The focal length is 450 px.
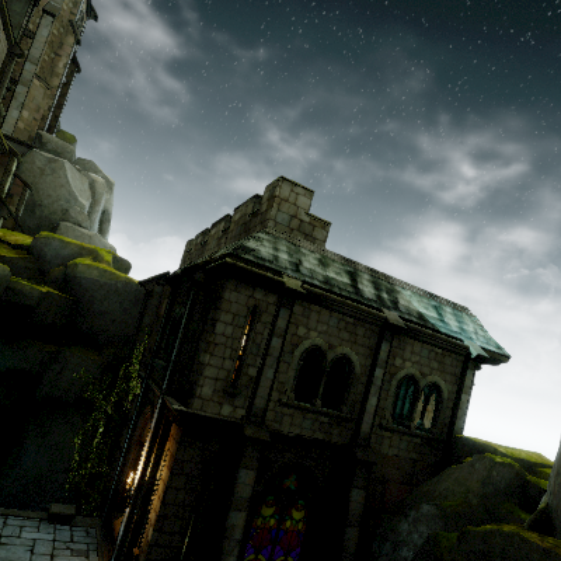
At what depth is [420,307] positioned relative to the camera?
1629cm

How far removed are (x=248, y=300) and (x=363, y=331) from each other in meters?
4.00

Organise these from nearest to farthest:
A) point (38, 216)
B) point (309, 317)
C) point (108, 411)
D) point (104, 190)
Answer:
point (309, 317)
point (108, 411)
point (38, 216)
point (104, 190)

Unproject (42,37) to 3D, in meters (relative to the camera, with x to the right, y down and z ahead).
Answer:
(-16.09, -16.29, 32.47)

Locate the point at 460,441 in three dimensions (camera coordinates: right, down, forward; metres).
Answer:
(6.13, 5.51, 14.65)

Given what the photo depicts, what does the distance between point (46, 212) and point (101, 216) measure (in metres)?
8.61

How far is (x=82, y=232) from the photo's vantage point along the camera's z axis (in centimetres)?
3098

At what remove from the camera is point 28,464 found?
64.9 ft

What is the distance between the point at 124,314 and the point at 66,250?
513cm

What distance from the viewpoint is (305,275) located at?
549 inches

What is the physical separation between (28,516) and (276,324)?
11418 mm

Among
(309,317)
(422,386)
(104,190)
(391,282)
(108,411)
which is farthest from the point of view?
(104,190)

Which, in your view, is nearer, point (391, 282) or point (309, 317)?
point (309, 317)

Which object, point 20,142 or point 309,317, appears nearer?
point 309,317

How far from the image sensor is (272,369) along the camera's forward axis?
13.0 meters

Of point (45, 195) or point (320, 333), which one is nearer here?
point (320, 333)

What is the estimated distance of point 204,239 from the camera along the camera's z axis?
24.1m

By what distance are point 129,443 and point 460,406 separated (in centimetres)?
1231

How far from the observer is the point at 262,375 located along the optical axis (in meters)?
12.9

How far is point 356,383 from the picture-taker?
554 inches

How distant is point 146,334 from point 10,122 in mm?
19915

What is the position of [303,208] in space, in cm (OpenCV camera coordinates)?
(82, -236, 1553)

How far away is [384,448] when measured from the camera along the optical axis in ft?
47.0
